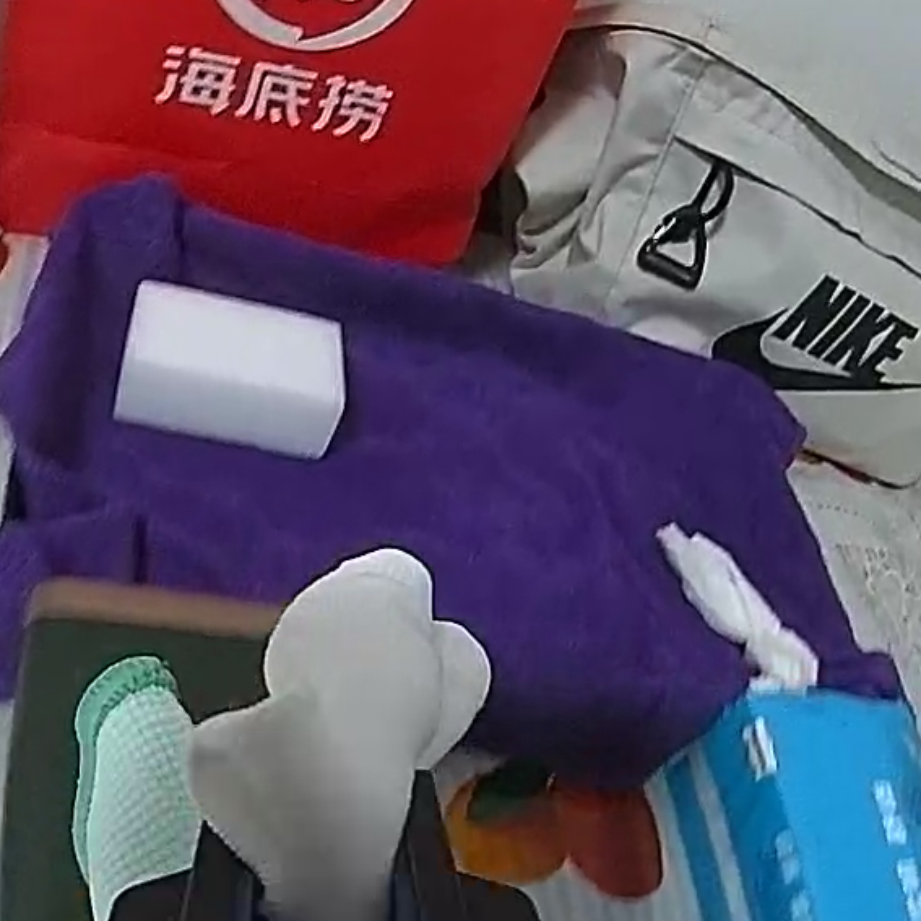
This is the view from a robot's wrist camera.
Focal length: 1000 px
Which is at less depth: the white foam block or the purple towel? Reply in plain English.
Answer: the white foam block
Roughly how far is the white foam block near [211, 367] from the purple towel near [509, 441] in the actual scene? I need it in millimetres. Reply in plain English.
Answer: That's roughly 142 millimeters.
